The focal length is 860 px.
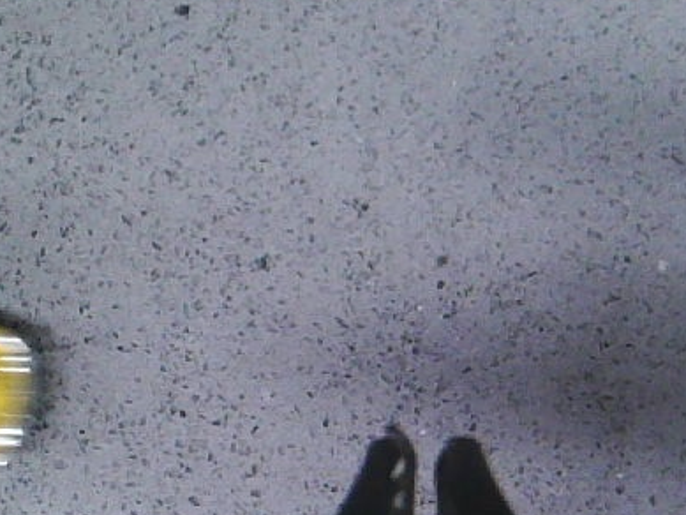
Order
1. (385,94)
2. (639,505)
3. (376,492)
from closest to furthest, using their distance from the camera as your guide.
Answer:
(376,492) < (639,505) < (385,94)

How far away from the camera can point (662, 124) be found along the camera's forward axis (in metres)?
0.30

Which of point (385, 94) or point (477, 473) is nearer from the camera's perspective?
point (477, 473)

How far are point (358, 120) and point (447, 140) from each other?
1.23 inches

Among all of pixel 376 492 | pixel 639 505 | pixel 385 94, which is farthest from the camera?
pixel 385 94

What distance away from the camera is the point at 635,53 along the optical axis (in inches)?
11.91

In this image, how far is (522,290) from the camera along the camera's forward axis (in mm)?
289

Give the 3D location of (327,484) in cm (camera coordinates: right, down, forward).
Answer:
(-0.5, 7.3, 27.9)

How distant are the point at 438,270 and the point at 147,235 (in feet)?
0.32

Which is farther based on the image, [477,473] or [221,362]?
[221,362]

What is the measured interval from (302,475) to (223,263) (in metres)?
0.07

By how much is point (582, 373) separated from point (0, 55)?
221 mm

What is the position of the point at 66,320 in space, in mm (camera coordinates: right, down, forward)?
(-88, 20, 288)

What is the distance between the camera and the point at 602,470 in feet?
0.92

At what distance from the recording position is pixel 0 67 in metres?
0.30

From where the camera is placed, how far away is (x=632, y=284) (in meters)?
0.29

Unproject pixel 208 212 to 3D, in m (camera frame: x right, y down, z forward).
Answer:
(-0.044, -0.015, 0.293)

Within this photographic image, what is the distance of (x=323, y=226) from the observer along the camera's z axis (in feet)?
0.96

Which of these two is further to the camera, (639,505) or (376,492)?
(639,505)

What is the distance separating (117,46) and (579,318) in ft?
0.60

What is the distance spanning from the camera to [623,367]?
284 millimetres

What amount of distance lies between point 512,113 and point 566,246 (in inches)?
1.98

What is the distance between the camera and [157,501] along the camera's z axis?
278 millimetres
